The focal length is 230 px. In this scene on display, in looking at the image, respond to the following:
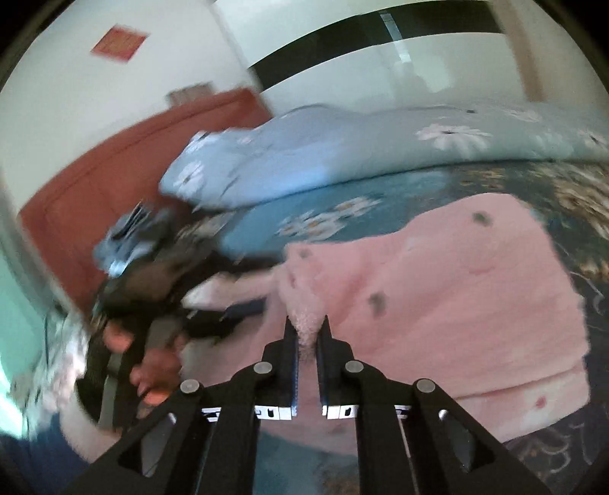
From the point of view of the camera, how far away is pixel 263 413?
64 mm

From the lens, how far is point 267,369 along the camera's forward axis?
0.08m

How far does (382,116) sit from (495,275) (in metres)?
1.15

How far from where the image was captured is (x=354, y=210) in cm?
43.9

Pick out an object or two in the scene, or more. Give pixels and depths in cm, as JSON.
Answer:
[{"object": "blue floral bedsheet", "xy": [267, 229], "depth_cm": 55.5}, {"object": "pale blue floral duvet", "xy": [362, 149], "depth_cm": 55.8}, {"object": "red-brown headboard", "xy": [114, 171], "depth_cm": 74.6}, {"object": "fluffy pink garment", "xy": [457, 297], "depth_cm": 13.6}]

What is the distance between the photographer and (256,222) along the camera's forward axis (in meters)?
0.62

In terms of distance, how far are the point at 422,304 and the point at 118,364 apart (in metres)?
0.24

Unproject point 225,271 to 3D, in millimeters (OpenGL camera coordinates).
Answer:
(-64, -8, -196)

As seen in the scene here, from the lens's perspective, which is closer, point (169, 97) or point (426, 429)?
point (426, 429)

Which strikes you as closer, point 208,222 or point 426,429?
point 426,429

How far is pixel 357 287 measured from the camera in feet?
0.64

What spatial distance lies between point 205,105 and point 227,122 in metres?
0.19

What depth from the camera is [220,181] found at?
32.48 inches

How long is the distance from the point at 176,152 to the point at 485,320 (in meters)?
1.29

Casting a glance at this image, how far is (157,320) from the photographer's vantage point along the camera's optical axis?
0.563 feet

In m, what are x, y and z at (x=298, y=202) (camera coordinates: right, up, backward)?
(-0.004, 0.154, -0.600)

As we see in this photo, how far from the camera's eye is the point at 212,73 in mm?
1245

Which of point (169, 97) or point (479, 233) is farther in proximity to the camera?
point (169, 97)
